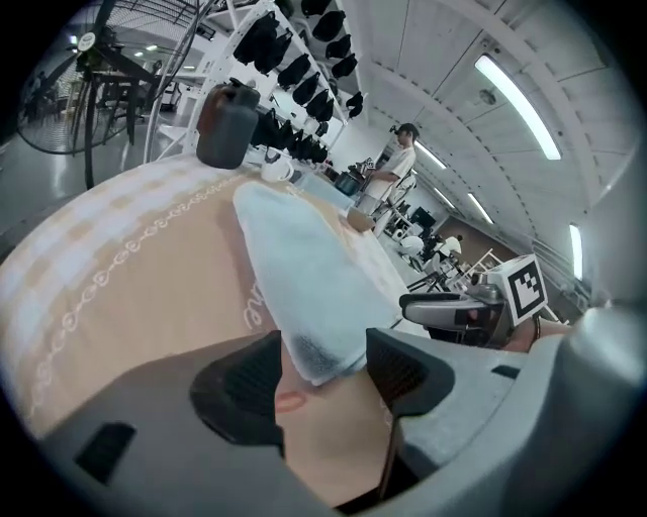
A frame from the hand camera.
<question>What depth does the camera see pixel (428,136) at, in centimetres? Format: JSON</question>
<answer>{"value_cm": 280.1}</answer>
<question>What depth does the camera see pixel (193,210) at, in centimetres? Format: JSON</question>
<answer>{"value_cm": 18.4}</answer>
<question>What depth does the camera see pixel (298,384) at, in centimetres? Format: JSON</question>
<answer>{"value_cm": 11.0}</answer>
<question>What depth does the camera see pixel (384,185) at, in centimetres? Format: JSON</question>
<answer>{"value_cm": 140.0}</answer>
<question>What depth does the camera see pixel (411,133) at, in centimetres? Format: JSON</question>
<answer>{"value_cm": 120.6}</answer>
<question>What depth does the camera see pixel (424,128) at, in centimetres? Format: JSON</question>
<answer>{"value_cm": 261.7}</answer>
